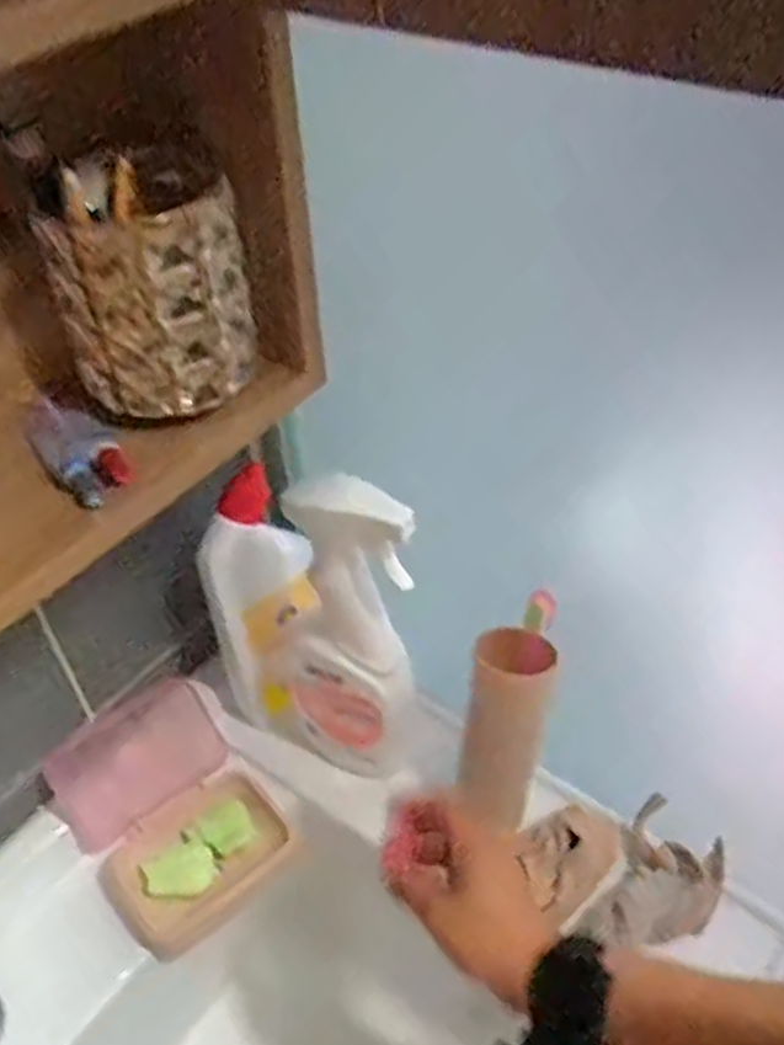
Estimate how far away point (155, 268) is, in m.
0.426
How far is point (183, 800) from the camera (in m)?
0.642
